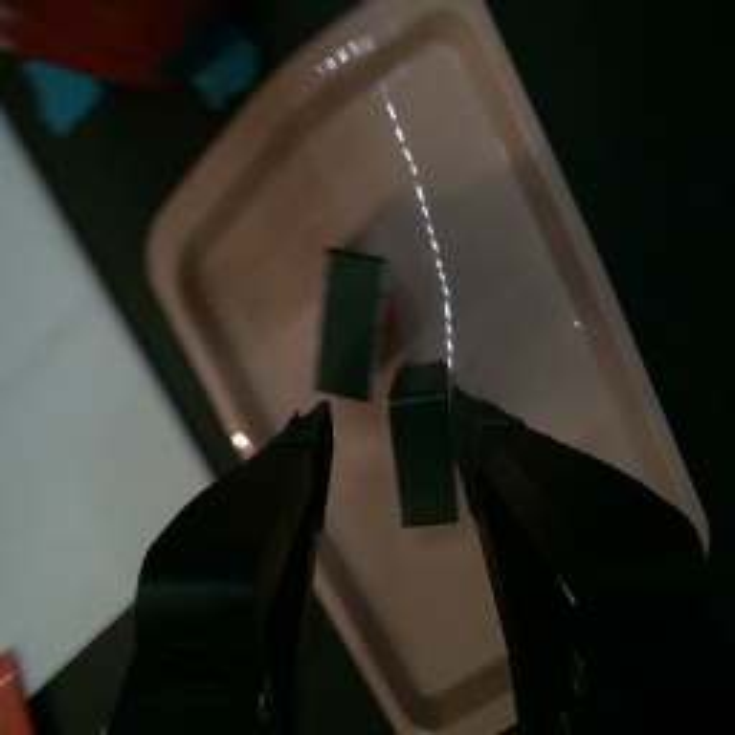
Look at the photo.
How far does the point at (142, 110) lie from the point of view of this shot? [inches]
6.9 inches.
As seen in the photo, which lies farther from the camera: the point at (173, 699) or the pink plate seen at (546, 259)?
The pink plate seen at (546, 259).
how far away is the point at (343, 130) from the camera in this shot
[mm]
177 millimeters.
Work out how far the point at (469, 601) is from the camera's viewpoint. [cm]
20.0 centimeters.
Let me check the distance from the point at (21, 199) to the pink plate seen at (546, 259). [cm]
21.4 centimeters.
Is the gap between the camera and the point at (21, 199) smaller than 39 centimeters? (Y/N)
Y.
